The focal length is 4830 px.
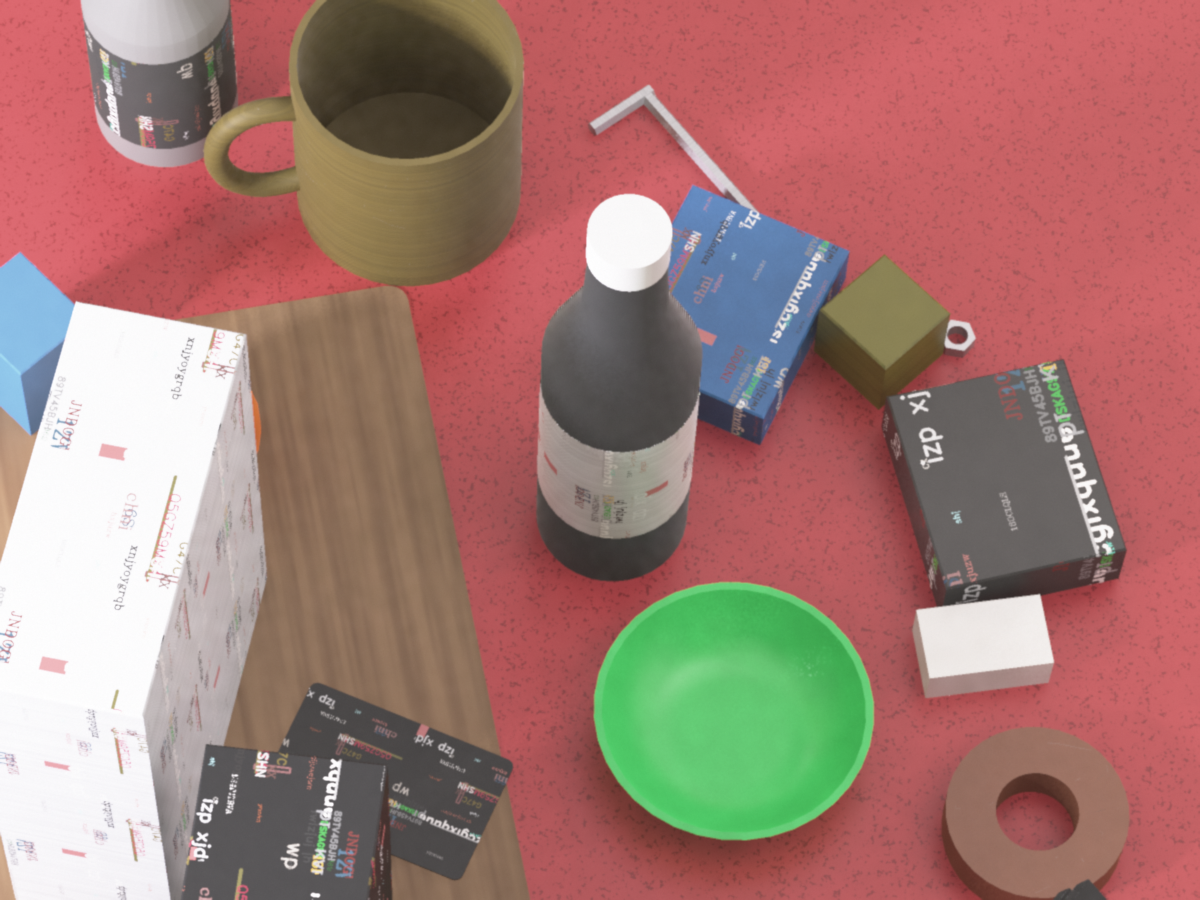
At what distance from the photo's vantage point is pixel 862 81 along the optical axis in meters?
2.010

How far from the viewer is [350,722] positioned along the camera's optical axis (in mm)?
1873

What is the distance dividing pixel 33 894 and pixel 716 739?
0.269 meters

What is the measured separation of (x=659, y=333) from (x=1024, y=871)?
258 mm

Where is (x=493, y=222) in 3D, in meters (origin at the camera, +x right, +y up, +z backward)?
(-0.043, 0.092, -1.947)

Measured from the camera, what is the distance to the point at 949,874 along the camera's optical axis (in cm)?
185.4

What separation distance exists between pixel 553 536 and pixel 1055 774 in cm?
21.7

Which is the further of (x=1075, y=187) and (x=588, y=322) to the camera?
(x=1075, y=187)

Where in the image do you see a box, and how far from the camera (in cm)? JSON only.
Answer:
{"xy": [1003, 486], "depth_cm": 189.7}

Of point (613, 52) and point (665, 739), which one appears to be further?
point (613, 52)

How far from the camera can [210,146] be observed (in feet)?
6.271

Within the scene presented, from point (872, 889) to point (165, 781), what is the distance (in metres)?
0.290

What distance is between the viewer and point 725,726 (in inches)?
73.80

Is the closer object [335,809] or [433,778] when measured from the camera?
[335,809]

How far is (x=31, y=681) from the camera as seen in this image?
1.654 metres

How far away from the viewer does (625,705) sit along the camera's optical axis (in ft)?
6.124

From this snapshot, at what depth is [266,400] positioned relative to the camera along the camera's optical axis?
1.935m

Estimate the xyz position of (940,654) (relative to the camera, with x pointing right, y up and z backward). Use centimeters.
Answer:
(13.2, -7.9, -187.3)
